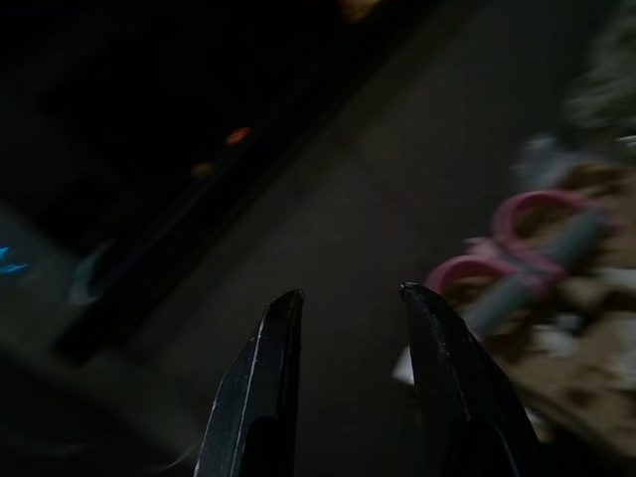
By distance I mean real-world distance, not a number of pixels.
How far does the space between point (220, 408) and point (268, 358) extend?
1.3cm

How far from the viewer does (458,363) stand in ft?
0.258

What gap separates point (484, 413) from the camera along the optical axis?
6.9cm

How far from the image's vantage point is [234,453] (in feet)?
0.214

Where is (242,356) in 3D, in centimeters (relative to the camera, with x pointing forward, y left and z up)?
(8.2, 1.5, -2.5)

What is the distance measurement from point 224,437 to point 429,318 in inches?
2.04

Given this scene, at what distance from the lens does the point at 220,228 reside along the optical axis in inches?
24.32

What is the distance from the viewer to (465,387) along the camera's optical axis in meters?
0.074

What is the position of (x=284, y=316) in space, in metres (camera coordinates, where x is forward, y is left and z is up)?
(0.093, 0.007, -0.019)

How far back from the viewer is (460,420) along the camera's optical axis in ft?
0.223

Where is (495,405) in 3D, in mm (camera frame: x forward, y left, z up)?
(71, -32, -31)

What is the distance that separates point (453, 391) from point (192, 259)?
56.7 centimetres

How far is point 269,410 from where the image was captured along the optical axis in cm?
6.9

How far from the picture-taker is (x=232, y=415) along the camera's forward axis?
0.070m

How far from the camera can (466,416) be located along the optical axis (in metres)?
0.068
